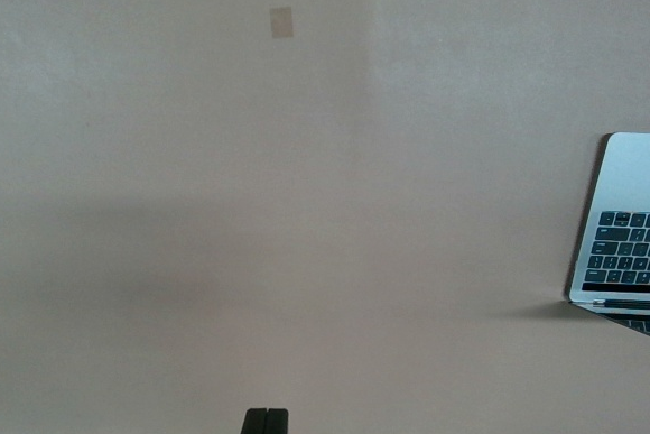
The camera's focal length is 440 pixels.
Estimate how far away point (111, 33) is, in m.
0.477
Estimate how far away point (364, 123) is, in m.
0.502
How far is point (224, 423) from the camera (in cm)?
63.3
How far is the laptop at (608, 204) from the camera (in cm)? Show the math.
Real size ≈ 23.2 cm
Edges: (608, 136), (608, 317)
Size in the image = 317 - 136 = 181 px
Depth = focal length * real size / size in the image = 440 * 23.2 / 181 = 56.4 cm
